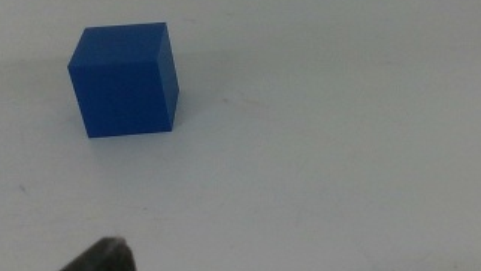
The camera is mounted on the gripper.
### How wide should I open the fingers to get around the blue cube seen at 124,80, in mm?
Approx. 63 mm.

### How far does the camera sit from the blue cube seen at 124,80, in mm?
Approx. 391 mm.

